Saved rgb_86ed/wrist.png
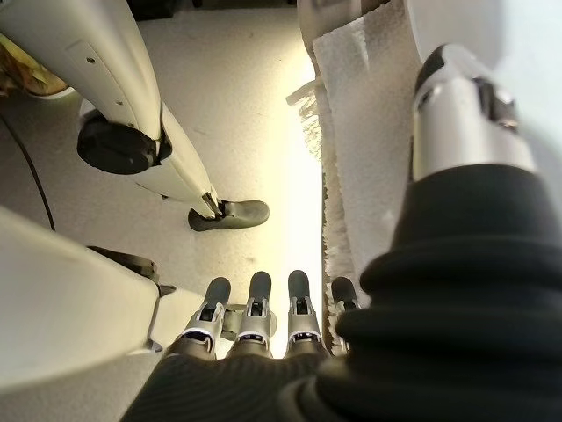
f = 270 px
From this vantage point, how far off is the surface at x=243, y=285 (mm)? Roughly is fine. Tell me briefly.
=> Maybe 528 mm.
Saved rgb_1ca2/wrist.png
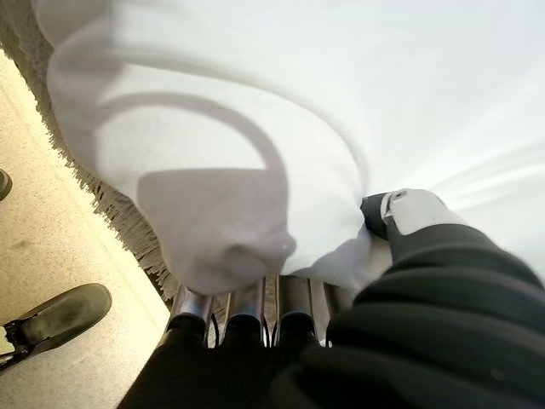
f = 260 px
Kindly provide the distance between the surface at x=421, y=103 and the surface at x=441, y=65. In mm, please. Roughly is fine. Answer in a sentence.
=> They're about 15 mm apart.
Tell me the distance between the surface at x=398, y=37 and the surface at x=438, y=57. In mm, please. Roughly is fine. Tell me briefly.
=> Just about 18 mm.
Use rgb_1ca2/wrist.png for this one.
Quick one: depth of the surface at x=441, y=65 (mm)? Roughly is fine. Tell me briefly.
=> 103 mm.
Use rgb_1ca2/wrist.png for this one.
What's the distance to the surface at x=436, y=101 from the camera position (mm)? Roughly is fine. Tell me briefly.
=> Close to 108 mm.
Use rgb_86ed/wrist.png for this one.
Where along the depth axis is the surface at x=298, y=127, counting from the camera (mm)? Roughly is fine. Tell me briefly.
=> Around 678 mm.
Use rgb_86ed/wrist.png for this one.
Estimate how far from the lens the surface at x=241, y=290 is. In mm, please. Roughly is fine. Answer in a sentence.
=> Its depth is about 524 mm.
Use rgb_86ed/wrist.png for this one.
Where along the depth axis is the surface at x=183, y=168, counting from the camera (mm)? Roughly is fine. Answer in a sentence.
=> I'd estimate 403 mm.
